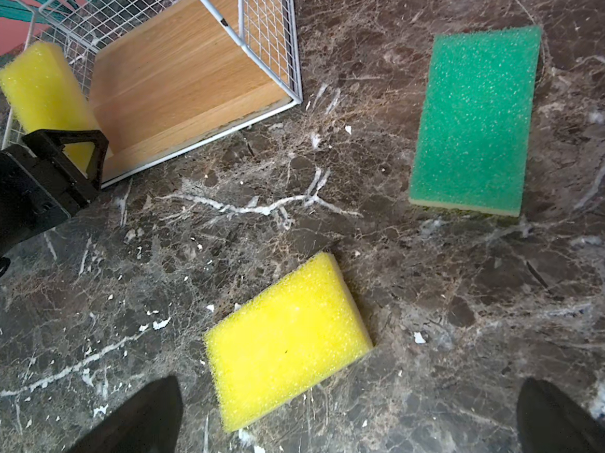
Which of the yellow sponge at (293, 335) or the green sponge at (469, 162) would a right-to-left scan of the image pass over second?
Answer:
the yellow sponge
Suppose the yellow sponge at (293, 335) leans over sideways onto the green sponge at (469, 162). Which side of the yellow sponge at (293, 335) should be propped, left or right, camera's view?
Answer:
right
